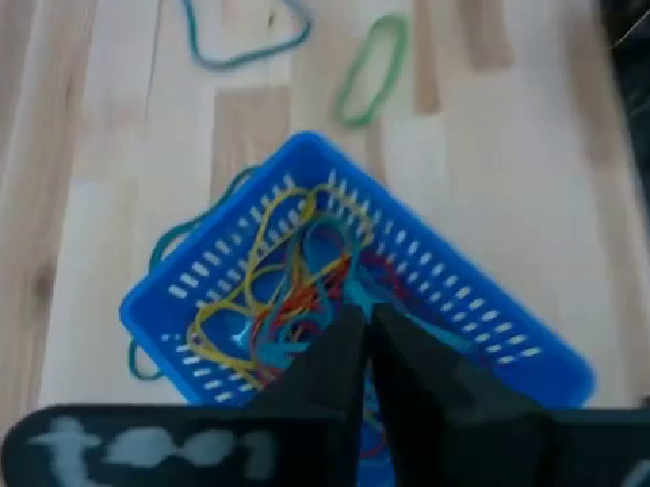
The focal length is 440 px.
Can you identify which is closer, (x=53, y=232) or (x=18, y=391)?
(x=18, y=391)

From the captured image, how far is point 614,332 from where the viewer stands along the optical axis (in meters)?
0.211

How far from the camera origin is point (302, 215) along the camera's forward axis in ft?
0.732

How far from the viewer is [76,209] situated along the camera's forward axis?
258 millimetres

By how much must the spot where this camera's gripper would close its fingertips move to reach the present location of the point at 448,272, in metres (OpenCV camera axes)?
(0.039, -0.008, 0.070)

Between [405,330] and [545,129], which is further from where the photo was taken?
[545,129]

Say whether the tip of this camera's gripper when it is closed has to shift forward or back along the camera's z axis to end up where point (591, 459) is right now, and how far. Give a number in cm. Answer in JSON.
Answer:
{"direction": "back", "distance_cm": 7.3}

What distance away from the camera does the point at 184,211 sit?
25.1 centimetres

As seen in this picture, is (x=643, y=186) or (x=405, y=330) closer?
(x=405, y=330)

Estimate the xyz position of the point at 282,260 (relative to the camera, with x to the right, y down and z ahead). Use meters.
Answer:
(-0.022, 0.009, 0.231)

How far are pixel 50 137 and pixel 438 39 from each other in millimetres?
247

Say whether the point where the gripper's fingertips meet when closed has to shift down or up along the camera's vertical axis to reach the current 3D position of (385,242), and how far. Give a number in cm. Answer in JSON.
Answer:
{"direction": "up", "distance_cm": 2.1}

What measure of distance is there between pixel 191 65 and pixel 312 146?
13.7cm

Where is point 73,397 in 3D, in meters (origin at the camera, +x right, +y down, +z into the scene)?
(-0.131, 0.080, 0.228)

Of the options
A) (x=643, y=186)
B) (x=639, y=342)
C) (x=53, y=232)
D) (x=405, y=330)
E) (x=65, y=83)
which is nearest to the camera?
(x=405, y=330)

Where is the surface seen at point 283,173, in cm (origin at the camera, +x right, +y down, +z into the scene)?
(-1.8, -3.1, 19.6)

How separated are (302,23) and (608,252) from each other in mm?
223

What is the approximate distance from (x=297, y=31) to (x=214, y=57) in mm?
55

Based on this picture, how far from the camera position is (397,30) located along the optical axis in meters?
0.271

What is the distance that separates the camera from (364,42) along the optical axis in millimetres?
271

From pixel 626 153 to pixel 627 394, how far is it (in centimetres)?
12.6

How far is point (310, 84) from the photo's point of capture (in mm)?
266

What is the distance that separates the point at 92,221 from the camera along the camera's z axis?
255 mm

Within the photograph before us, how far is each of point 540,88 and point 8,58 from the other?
34.0cm

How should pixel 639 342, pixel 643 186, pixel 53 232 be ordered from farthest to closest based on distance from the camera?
1. pixel 53 232
2. pixel 643 186
3. pixel 639 342

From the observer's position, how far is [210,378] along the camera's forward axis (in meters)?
0.186

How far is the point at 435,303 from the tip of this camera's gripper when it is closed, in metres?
0.108
